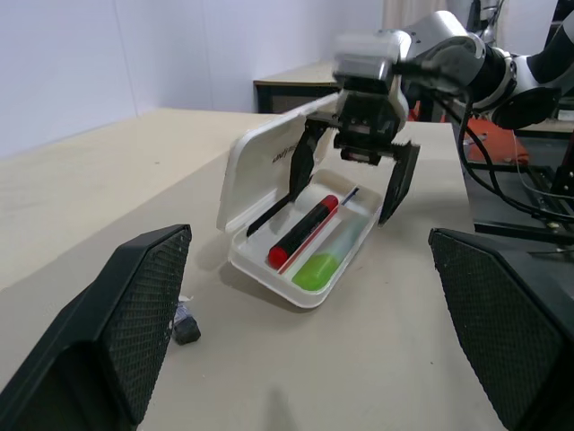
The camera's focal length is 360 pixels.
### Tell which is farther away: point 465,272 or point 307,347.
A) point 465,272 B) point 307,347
B

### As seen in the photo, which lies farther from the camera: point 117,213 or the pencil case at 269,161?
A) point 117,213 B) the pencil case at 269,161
A

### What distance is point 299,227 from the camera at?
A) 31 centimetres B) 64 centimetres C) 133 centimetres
A

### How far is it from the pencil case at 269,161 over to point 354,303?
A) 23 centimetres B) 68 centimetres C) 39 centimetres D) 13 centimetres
D

